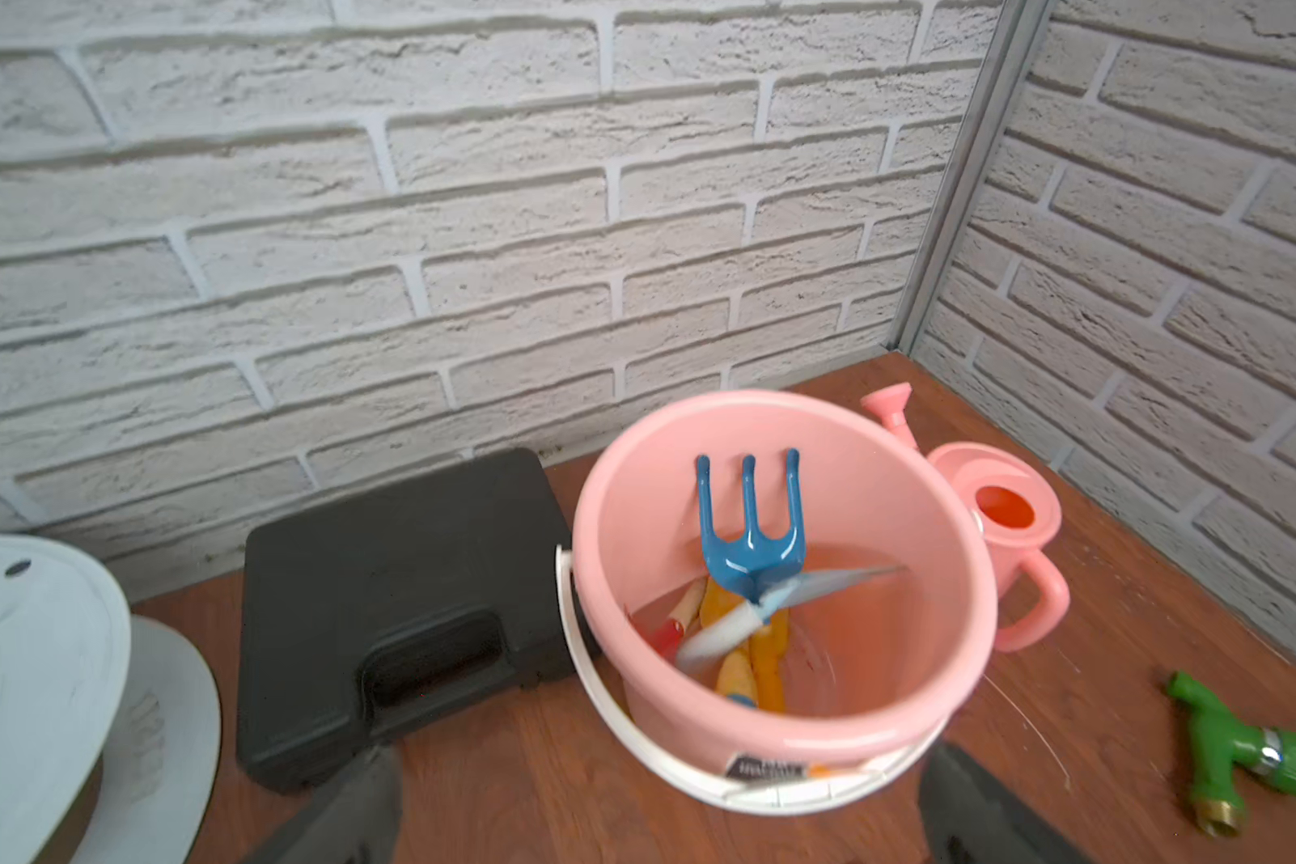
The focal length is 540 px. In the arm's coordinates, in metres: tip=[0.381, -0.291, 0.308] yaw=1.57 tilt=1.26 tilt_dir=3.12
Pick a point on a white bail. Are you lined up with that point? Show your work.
White bail: pixel (570, 620)
Where the gripper would land if lowered vertically: below the image
Gap right in the image: about -0.038 m
Gap up in the image: about 0.112 m
Image right, in the arm's axes = (cos(yaw), sin(yaw)) = (cos(1.57), sin(1.57)) = (0.001, 1.000)
Image up, in the arm's axes = (-sin(yaw), cos(yaw)) = (-1.000, 0.001)
Move = gap right * image right + gap up * image up = -0.038 * (0.001, 1.000) + 0.112 * (-1.000, 0.001) = (-0.112, -0.038) m
Goal = tip + move = (0.381, -0.291) + (-0.112, -0.038) = (0.269, -0.329) m
Distance to move = sqrt((-0.112)^2 + (-0.038)^2) = 0.118 m
Lined up (within 0.02 m)? 0.118 >= 0.02, so no
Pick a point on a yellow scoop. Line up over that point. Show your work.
Yellow scoop: pixel (764, 653)
Where the gripper would land if lowered vertically: below the image
Gap right in the image: about 0.089 m
Gap up in the image: about 0.149 m
Image right, in the arm's axes = (cos(yaw), sin(yaw)) = (cos(1.57), sin(1.57)) = (0.001, 1.000)
Image up, in the arm's axes = (-sin(yaw), cos(yaw)) = (-1.000, 0.001)
Move = gap right * image right + gap up * image up = 0.089 * (0.001, 1.000) + 0.149 * (-1.000, 0.001) = (-0.149, 0.089) m
Goal = tip + move = (0.381, -0.291) + (-0.149, 0.089) = (0.232, -0.202) m
Distance to move = sqrt((-0.149)^2 + 0.089^2) = 0.174 m
Lined up to begin with (within 0.02 m)? 0.174 >= 0.02, so no
